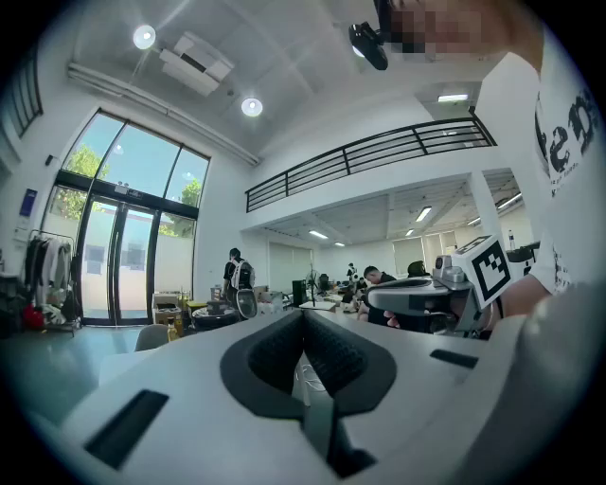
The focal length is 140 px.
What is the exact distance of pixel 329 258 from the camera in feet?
28.191

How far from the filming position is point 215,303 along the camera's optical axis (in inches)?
29.12

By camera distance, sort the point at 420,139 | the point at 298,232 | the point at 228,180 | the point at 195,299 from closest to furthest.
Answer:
the point at 420,139, the point at 195,299, the point at 228,180, the point at 298,232

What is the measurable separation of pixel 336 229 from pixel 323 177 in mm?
2785

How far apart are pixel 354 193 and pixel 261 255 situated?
394.2cm

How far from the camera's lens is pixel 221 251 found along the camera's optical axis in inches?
158.19

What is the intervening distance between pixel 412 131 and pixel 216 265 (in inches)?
241.19

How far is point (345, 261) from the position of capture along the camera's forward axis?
8.105 m

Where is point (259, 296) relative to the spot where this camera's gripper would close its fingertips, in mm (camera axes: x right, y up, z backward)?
(-1493, -1849, -4616)

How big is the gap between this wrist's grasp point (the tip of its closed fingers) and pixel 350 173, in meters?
3.545

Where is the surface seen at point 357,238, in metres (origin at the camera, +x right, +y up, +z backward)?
(2.933, 0.192, -7.327)

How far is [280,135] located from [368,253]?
23.025 feet

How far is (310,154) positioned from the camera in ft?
12.215

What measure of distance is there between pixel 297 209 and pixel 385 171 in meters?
2.183

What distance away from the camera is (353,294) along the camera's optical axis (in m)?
5.313

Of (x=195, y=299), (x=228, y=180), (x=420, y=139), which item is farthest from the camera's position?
(x=228, y=180)

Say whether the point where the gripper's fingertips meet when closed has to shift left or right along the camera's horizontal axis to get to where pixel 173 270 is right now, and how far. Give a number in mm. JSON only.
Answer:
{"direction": "left", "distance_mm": 3349}

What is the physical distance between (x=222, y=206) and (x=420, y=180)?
5244 millimetres

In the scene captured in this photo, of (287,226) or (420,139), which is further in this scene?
(287,226)

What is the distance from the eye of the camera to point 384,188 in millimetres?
2509

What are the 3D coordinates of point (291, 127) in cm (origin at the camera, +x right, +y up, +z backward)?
(-37.8, 388.4, -408.3)

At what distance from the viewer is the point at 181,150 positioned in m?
3.213

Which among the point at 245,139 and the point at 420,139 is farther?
the point at 245,139

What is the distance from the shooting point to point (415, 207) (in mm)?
3762

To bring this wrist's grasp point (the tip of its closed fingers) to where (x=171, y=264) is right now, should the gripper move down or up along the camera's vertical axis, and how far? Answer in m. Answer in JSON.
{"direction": "down", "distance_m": 0.542}

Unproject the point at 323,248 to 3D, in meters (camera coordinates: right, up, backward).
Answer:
(1.321, -0.430, -8.906)
